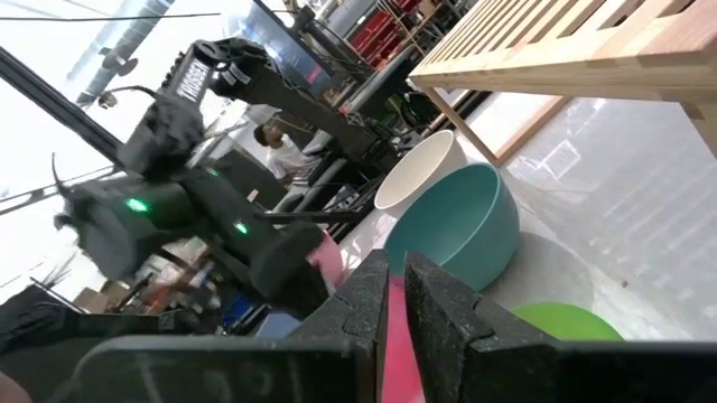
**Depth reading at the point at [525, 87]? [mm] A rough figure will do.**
183 mm

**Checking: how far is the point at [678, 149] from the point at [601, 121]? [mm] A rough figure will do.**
120 mm

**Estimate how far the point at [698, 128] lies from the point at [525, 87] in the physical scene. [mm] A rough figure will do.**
85 mm

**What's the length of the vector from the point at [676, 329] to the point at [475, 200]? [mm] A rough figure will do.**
243 mm

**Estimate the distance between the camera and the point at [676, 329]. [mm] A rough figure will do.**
206 mm

